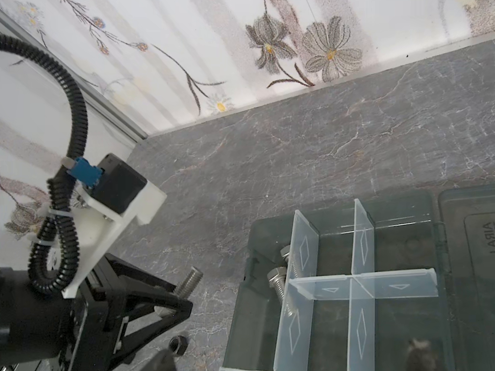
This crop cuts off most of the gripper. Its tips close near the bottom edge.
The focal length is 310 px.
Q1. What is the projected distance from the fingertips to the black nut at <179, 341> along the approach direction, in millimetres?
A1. 203 mm

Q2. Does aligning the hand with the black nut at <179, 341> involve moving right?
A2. no

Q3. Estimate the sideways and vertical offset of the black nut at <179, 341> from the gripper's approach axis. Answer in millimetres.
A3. 133 mm to the left and 236 mm down

